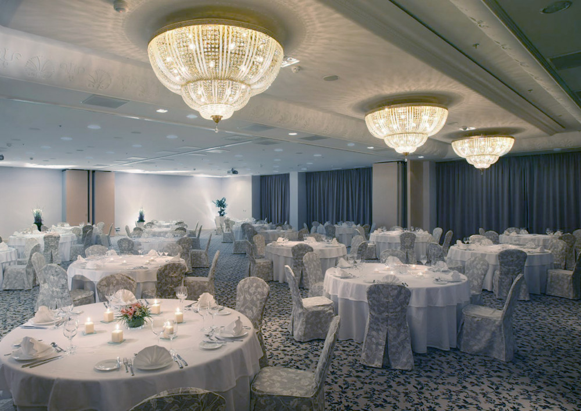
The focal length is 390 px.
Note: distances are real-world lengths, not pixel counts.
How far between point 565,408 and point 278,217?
62.9 feet

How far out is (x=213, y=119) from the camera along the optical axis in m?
3.29

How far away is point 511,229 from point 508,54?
29.8ft

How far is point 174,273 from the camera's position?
17.3ft

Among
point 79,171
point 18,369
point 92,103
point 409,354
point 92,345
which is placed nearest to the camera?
point 18,369

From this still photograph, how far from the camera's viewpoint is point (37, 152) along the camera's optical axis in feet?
39.6

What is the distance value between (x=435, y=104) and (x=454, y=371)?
3.46m

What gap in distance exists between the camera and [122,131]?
335 inches

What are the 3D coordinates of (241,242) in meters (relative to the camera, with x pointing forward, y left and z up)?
(13.16, 1.66, -1.26)

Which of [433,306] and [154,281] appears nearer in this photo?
[433,306]

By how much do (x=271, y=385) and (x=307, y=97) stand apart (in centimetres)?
452

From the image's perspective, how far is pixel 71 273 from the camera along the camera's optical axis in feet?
20.5

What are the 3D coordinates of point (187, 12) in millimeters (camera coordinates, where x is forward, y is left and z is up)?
(3193, 841, 1582)

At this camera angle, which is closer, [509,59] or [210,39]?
[210,39]

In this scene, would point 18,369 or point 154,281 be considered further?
point 154,281

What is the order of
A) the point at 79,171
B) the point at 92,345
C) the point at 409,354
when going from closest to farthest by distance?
the point at 92,345
the point at 409,354
the point at 79,171

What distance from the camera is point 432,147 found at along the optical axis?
38.4 ft

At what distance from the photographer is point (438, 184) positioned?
48.8ft

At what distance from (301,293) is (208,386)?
534 cm

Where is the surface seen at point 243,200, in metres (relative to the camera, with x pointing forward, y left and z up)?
(24.62, 3.00, 0.29)

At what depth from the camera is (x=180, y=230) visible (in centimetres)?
1255

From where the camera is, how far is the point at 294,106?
723cm

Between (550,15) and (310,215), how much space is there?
17367mm
